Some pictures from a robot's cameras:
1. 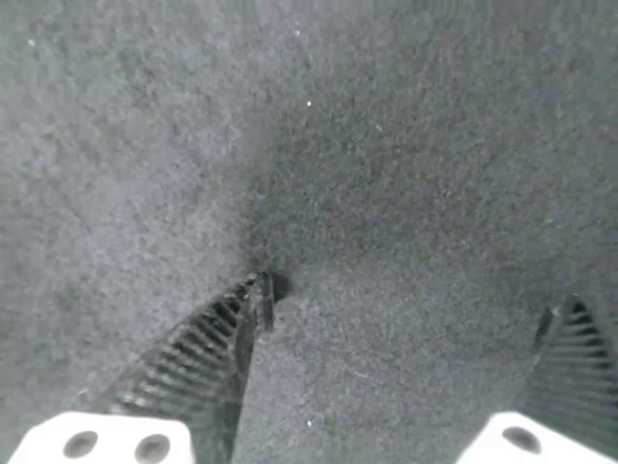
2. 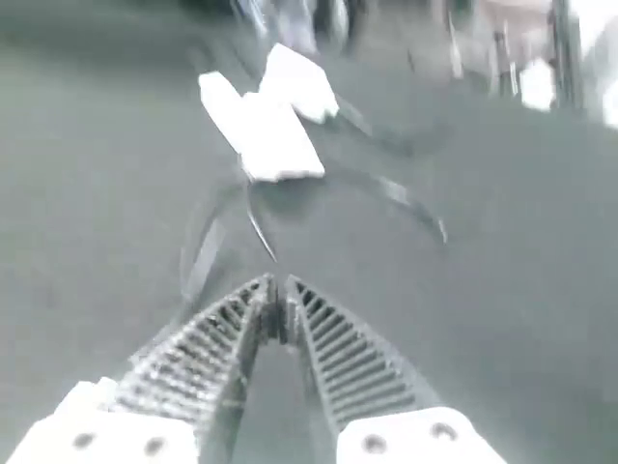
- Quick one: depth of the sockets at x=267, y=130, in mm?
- 388 mm.
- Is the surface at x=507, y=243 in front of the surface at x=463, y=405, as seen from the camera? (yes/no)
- No.
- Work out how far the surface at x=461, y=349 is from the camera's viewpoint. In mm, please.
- 311 mm.
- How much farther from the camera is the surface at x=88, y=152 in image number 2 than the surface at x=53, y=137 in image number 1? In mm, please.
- 289 mm.
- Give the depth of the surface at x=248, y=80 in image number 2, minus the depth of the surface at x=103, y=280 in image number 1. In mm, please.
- 331 mm.
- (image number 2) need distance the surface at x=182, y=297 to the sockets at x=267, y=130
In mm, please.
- 161 mm.
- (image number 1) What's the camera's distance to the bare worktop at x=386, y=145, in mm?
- 105 mm.
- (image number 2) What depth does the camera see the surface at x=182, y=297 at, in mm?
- 328 mm.
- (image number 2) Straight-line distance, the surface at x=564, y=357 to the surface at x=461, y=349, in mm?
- 73 mm.
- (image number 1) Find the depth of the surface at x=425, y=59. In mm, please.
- 98 mm.
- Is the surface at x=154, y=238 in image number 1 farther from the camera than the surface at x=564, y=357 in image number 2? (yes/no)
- No.
